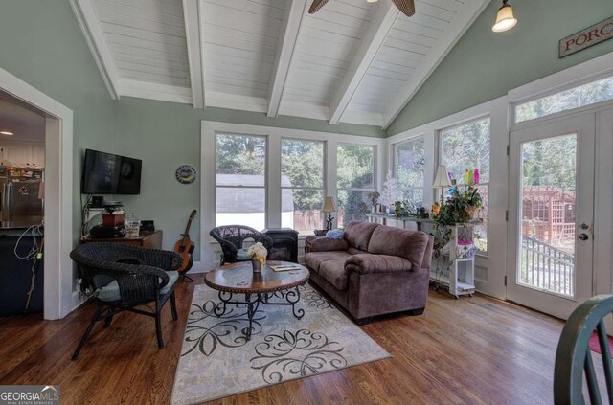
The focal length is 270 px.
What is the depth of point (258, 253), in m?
2.781
